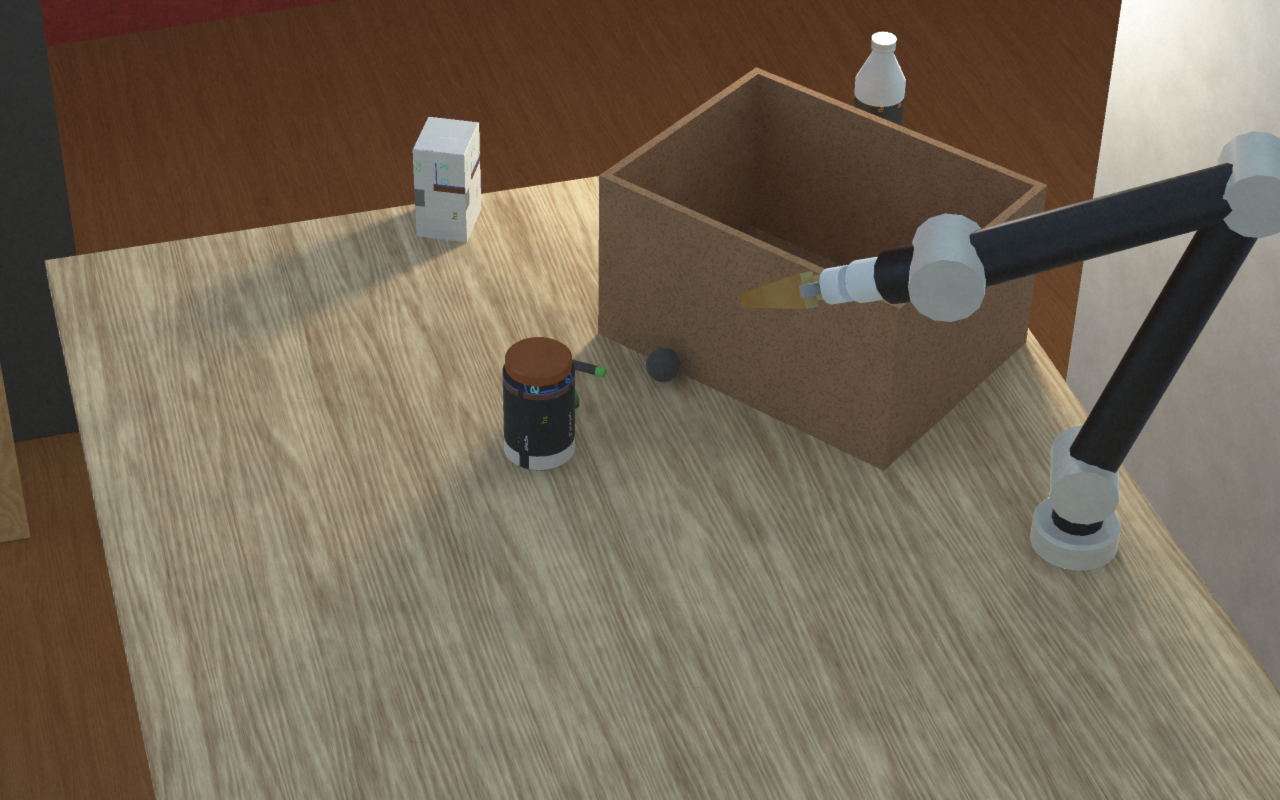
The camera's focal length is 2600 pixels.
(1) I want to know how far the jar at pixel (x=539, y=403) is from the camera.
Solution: Roughly 2.77 metres
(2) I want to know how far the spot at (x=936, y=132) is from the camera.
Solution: Roughly 5.09 metres
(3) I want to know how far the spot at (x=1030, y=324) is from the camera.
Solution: Roughly 4.60 metres
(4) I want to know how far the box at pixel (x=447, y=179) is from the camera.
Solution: Roughly 3.13 metres
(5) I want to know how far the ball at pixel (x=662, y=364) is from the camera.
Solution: Roughly 2.94 metres
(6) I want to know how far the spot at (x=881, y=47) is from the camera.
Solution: Roughly 3.19 metres
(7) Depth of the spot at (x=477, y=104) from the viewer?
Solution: Roughly 5.14 metres
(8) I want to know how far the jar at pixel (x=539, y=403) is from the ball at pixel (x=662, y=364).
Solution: Roughly 0.22 metres
